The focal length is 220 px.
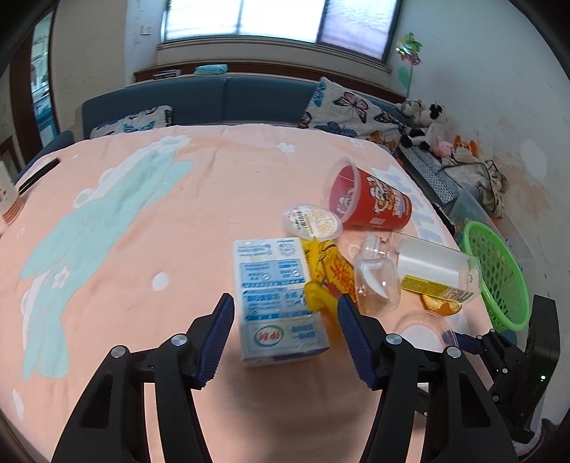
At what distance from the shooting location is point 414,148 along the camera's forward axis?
1.07m

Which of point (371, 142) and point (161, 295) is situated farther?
point (371, 142)

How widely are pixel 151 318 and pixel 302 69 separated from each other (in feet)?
5.05

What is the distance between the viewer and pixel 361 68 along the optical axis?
4.534 feet

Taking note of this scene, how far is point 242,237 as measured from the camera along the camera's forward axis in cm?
25.0

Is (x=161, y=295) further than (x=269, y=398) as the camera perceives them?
Yes

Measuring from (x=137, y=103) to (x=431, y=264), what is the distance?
148.2cm

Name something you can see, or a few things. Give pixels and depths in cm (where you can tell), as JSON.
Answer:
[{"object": "small sealed jelly cup", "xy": [314, 221], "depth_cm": 24.0}, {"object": "dark phone", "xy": [39, 175]}, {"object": "blue sofa", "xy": [213, 100], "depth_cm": 97.3}, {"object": "blue-and-white milk carton", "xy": [281, 303], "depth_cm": 16.2}]

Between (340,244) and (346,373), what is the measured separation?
15.3 centimetres

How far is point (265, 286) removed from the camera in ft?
0.55

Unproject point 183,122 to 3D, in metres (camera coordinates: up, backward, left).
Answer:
(0.682, -1.019, 0.572)

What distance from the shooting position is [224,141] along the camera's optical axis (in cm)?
40.5

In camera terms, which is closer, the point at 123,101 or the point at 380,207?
the point at 380,207

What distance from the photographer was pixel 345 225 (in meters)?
0.29

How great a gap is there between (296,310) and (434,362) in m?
0.11

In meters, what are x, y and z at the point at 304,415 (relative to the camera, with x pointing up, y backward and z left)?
(-0.141, -0.136, -0.016)

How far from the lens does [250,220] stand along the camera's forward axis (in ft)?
0.88

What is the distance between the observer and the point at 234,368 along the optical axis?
0.513 ft
